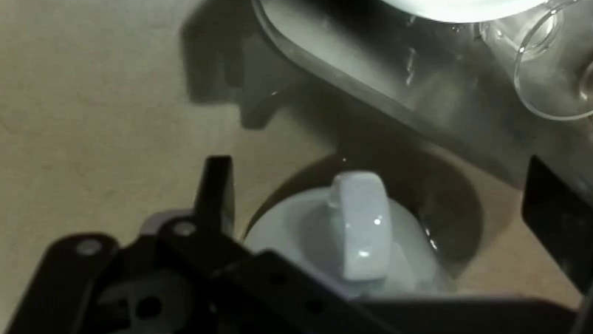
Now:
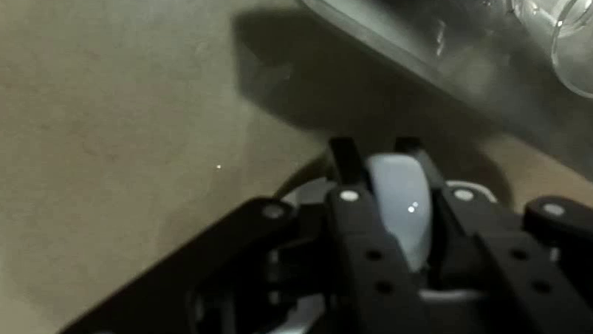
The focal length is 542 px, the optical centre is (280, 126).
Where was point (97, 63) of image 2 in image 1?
[91, 104]
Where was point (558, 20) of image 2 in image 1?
[520, 46]
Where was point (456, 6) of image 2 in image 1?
[426, 32]
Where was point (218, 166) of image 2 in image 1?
hidden
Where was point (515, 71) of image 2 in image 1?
[482, 93]
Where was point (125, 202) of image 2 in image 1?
[116, 230]
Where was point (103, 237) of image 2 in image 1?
hidden
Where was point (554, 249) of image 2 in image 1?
on the gripper
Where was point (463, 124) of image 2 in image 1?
[427, 155]
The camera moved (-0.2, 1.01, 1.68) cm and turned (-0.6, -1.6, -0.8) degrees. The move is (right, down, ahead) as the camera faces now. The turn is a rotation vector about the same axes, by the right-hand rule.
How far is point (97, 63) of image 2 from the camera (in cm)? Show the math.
In image 1: (91, 104)
Lens distortion: small
With the camera's turn undone = (91, 104) rotated by (0.6, 1.6, 0.8) degrees = (108, 96)
Shift in y = 96 - 63 = 33 px
Pixels from centre = 96 - 126 = -30 px
Depth = (focal length * move down - pixels from centre * move ahead) / shift = (542 * 1.01 - (-30) * 1.68) / 33 = (547.42 - (-50.4)) / 33 = 597.82 / 33 = 18.1 cm
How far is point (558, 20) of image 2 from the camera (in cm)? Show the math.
In image 1: (520, 46)
Lens distortion: small
With the camera's turn undone = (520, 46) rotated by (0.6, 1.6, 0.8) degrees = (540, 43)
Shift in y = 43 - 20 = 23 px
Pixels from centre = 43 - 126 = -83 px
Depth = (focal length * move down - pixels from centre * move ahead) / shift = (542 * 1.01 - (-83) * 1.68) / 23 = (547.42 - (-139.44)) / 23 = 686.86 / 23 = 29.9 cm
